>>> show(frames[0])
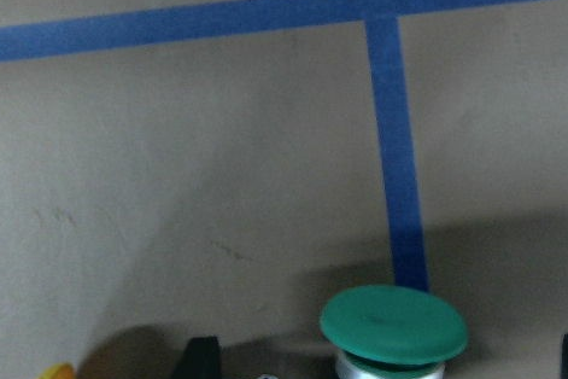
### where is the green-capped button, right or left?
Right.

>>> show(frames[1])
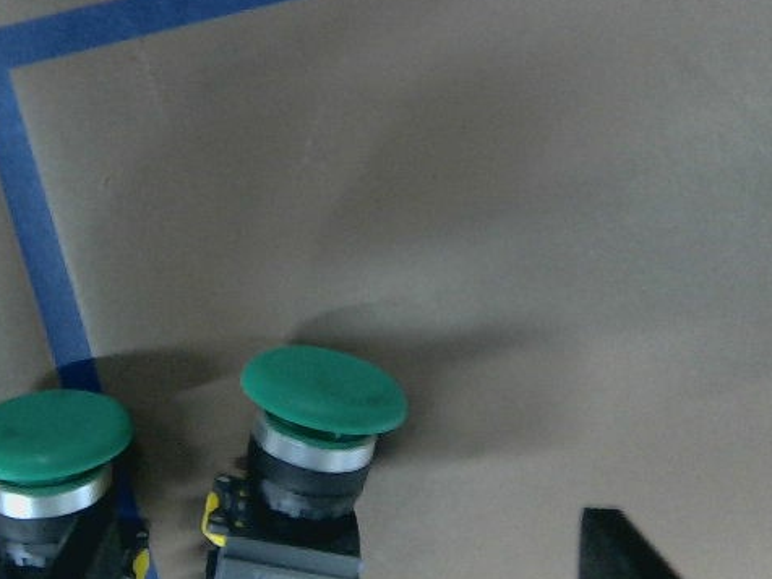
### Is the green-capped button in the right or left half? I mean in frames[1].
Left.

